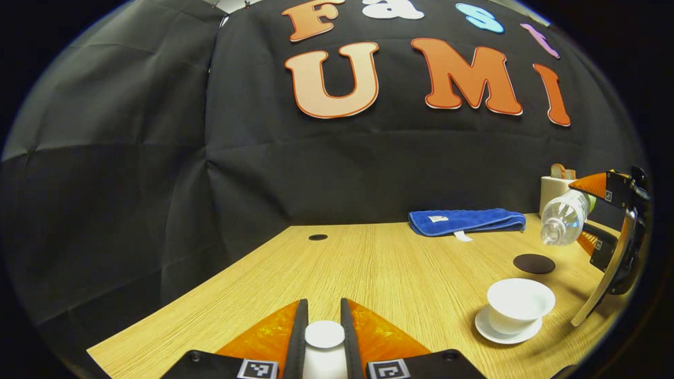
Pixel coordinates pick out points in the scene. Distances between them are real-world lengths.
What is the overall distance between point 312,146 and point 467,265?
574mm

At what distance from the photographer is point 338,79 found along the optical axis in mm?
633

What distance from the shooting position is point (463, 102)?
1.851 ft

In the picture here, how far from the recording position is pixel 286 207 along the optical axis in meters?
0.74

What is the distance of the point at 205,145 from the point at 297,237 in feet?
1.54

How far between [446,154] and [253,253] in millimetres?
654

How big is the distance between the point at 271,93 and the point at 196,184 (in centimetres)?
42.5

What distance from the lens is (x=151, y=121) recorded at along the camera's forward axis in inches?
15.70

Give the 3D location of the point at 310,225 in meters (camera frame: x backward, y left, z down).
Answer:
(-0.751, 0.092, 0.141)

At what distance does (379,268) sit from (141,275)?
0.57 meters

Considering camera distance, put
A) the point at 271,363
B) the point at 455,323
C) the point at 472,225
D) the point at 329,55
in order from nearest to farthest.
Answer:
the point at 271,363 < the point at 455,323 < the point at 472,225 < the point at 329,55

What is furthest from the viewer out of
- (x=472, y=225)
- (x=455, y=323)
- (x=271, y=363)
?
(x=472, y=225)

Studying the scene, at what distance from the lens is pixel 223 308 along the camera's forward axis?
0.26 meters

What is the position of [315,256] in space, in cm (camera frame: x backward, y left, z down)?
(-49.1, 5.0, 17.9)

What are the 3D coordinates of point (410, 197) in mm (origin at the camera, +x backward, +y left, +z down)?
(-676, -237, 24)

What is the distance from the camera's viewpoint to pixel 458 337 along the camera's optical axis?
172 mm

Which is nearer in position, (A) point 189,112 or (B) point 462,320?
(B) point 462,320

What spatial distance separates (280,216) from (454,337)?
0.67m

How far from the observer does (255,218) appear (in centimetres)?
71.6

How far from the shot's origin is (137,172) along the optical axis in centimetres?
36.4

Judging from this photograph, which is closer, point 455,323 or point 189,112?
point 455,323

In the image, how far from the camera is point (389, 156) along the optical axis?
2.169 feet
